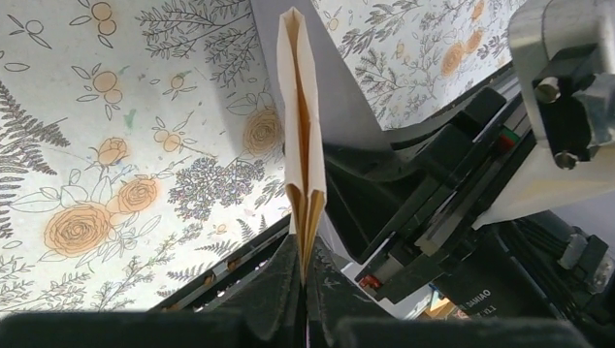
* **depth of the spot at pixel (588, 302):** 14.6 centimeters.
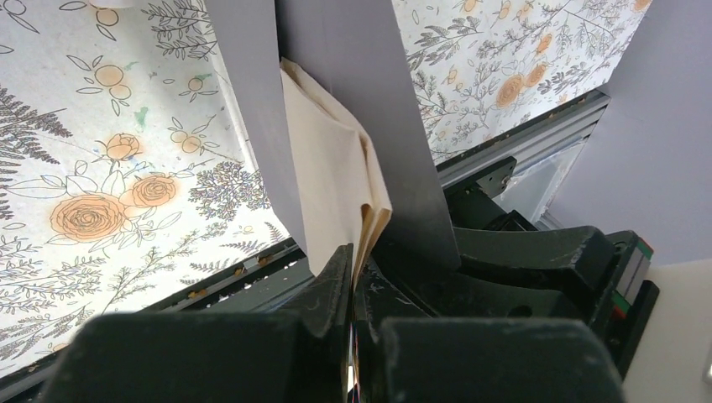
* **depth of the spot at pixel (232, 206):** 29.2 centimeters.
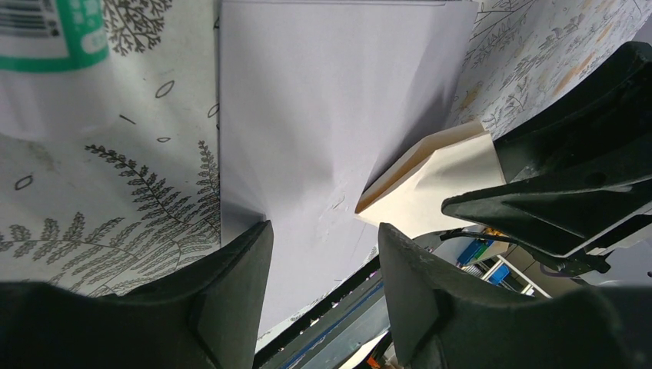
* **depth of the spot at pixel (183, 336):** 6.1 centimeters.
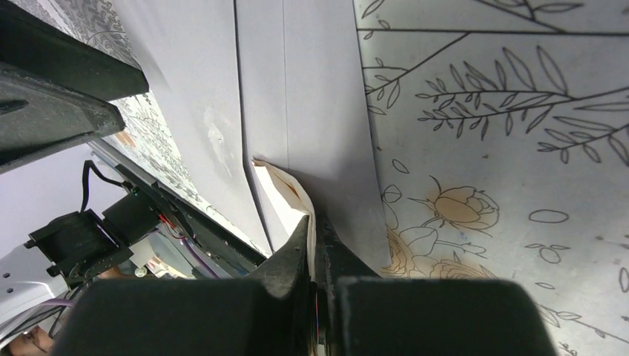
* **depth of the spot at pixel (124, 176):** 50.8 centimeters.
